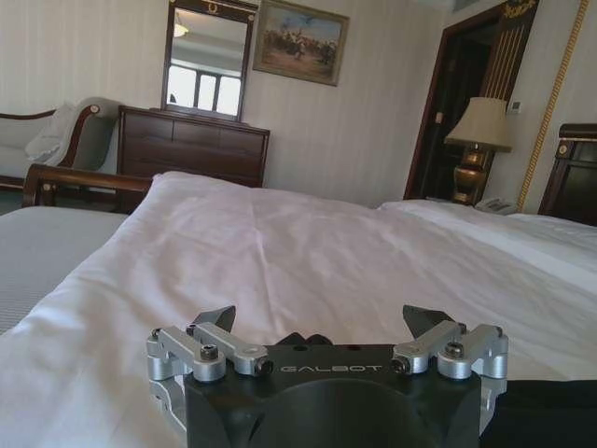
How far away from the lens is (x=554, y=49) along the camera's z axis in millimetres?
2274

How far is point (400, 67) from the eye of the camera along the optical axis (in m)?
3.56

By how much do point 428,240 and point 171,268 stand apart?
2.498 ft

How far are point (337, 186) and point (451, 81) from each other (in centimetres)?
148.2

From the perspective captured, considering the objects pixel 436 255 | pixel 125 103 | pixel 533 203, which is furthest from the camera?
pixel 125 103

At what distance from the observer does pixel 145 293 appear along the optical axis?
49.8 centimetres

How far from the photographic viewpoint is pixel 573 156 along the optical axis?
2.02 m

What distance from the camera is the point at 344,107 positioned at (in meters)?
3.56

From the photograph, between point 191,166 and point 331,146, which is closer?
point 191,166

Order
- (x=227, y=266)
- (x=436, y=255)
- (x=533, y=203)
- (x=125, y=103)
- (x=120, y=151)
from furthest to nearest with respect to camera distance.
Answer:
(x=125, y=103)
(x=120, y=151)
(x=533, y=203)
(x=436, y=255)
(x=227, y=266)

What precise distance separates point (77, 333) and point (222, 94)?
3222 millimetres

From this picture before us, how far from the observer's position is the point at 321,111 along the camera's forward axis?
3522mm

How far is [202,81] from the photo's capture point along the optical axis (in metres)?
3.22

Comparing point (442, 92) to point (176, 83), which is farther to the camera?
point (442, 92)

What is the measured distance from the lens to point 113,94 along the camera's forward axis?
10.279 ft

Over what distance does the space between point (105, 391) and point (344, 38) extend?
365.4cm

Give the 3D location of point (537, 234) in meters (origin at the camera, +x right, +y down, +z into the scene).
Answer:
(0.772, 0.017, 1.191)

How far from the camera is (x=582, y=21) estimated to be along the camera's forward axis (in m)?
2.12

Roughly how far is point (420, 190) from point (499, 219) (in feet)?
7.92

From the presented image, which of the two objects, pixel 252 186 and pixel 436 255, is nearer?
pixel 436 255

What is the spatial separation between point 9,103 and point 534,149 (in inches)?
156.72

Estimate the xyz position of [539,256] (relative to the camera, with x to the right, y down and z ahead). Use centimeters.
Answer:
(67.5, 7.6, 103.3)

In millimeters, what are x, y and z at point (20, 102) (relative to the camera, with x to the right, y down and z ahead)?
(-2325, -1054, 3011)
